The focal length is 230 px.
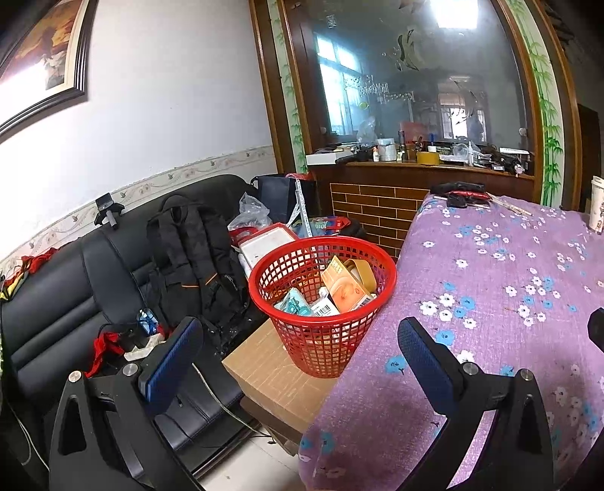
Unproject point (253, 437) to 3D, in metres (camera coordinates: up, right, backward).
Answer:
(-0.744, -0.187, -0.692)

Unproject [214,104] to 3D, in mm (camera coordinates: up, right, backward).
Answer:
(949, -555, -1210)

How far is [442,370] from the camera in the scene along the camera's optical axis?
63 millimetres

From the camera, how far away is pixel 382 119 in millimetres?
1036

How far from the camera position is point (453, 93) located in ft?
2.385

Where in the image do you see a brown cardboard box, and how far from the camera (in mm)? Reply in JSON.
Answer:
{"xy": [264, 370], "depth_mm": 377}

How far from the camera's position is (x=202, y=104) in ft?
3.770

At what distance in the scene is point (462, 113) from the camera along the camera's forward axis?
74.8cm

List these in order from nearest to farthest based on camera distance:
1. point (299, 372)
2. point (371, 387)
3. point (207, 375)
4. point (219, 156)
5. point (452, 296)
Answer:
point (371, 387), point (452, 296), point (299, 372), point (207, 375), point (219, 156)

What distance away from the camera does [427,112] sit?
86.0cm

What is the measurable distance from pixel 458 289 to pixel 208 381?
647 mm

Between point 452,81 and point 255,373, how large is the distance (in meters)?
1.340

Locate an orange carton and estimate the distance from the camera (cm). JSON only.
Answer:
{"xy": [342, 283], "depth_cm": 33.1}

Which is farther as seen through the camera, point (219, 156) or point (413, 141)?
point (219, 156)

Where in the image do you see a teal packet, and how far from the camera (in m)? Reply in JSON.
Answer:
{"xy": [295, 302], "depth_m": 0.332}

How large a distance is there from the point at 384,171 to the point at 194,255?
0.882 metres

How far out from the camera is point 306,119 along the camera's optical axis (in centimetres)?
116.0

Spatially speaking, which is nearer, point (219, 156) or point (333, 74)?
point (333, 74)

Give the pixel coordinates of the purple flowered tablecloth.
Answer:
(510, 264)

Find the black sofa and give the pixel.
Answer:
(68, 302)

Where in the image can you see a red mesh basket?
(321, 332)

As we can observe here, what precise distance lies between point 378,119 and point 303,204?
0.629 metres

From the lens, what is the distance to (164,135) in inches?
40.24
